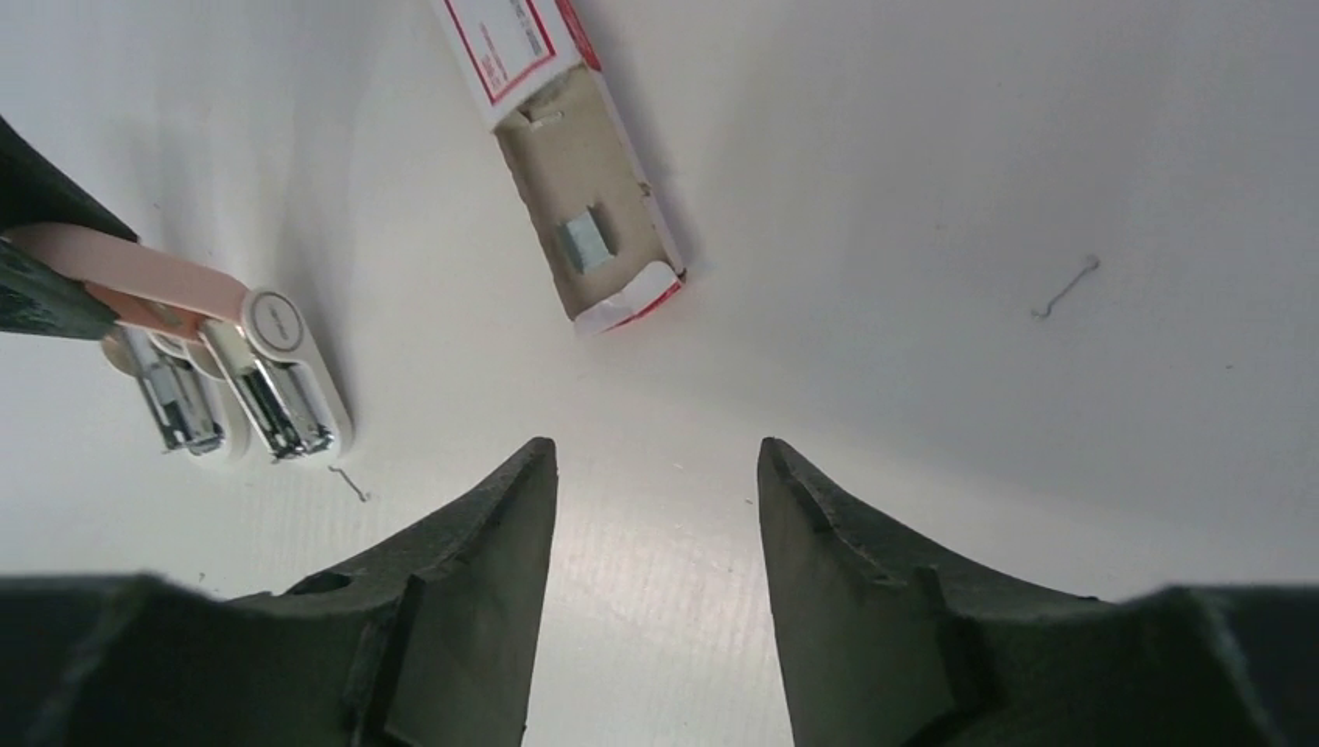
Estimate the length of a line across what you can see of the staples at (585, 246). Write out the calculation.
Actual size ≈ 1.7 cm
Edges: (571, 220), (597, 269)
Size in the image = √((597 - 571)² + (269 - 220)²) = 55 px
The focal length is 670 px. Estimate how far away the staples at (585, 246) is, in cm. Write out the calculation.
Depth = focal length × actual size / size in the image = 670 × 1.7 / 55 = 20.7 cm
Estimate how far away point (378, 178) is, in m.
0.231
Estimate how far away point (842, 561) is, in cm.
8.3
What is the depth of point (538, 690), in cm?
22.9
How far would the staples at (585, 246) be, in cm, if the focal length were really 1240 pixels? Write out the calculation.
Depth = focal length × actual size / size in the image = 1240 × 1.7 / 55 = 38.3 cm
